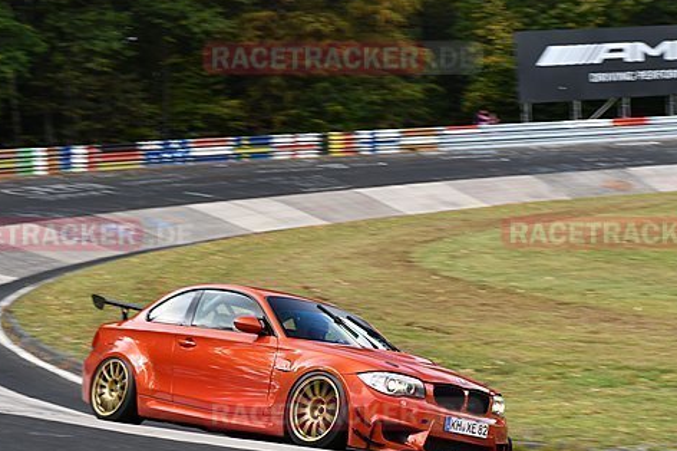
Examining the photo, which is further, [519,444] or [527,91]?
[527,91]

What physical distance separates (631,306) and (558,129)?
93.8 ft

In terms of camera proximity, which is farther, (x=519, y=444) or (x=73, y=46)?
(x=73, y=46)

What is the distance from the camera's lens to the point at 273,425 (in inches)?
441

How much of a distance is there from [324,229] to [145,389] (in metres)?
21.9

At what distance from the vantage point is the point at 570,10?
203 ft

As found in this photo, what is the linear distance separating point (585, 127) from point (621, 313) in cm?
2975

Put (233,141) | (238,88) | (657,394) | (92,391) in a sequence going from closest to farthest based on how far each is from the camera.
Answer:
(92,391), (657,394), (233,141), (238,88)

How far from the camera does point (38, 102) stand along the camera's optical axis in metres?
53.5

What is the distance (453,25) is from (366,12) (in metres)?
12.1

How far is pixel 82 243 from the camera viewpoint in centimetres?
3094

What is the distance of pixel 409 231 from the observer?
108 ft

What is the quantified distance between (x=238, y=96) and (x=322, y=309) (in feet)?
153

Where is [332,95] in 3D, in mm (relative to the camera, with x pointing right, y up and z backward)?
(-272, 5476, -57770)

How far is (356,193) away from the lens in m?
38.6

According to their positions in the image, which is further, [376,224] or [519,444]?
[376,224]

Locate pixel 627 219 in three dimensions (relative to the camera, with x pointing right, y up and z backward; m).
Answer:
(7.22, 0.16, -34.05)

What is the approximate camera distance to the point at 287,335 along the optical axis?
11549 mm

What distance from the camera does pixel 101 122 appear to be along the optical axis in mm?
54804

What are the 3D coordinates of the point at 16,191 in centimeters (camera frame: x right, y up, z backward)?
(-884, 92, -3750)

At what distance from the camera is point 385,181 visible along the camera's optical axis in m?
40.4

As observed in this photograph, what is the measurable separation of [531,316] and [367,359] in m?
10.7

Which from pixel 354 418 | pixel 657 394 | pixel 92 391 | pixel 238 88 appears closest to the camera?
pixel 354 418
